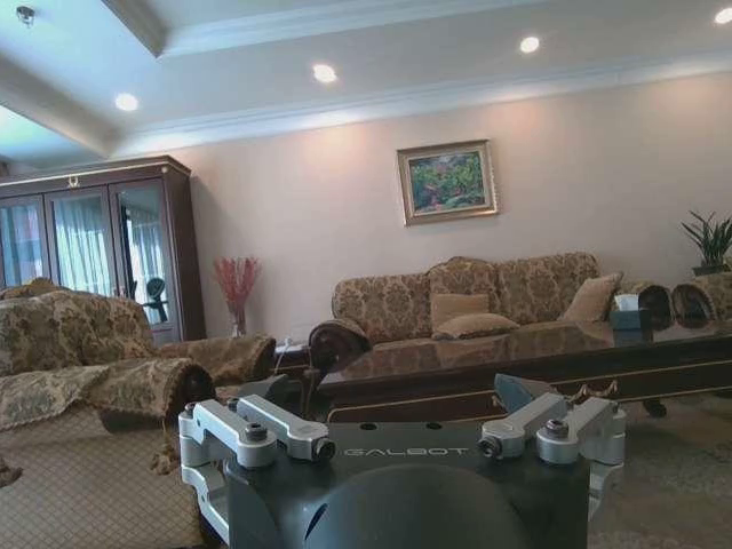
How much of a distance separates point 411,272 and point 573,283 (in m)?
1.245

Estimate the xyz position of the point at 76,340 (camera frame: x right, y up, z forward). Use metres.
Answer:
(-1.168, -0.238, 1.800)

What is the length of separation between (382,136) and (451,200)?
2.609ft

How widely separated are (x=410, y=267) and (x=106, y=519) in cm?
273.6

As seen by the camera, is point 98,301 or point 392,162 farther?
point 392,162

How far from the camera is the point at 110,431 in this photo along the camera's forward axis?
1.384 meters

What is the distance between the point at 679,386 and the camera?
5.238 feet

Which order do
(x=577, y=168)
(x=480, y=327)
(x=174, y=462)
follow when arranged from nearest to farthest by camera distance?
(x=174, y=462)
(x=480, y=327)
(x=577, y=168)

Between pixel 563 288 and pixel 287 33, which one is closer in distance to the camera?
pixel 287 33

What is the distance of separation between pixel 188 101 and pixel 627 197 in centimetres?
364.4

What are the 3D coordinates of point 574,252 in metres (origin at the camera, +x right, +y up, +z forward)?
(1.597, 0.222, 3.447)

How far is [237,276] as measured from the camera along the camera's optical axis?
12.164 ft

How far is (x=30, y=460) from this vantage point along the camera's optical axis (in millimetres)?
1511

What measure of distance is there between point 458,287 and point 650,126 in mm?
2170

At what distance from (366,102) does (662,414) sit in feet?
10.078

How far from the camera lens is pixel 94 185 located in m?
3.440

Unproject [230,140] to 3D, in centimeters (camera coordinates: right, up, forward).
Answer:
(-116.8, 120.9, 385.3)

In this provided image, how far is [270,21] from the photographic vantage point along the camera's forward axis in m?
2.814

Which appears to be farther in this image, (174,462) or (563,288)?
(563,288)

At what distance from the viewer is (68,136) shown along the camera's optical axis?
3.405 m

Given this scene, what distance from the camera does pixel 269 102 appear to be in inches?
146.34

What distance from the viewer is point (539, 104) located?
3.775 m

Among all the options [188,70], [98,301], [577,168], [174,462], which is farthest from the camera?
[577,168]
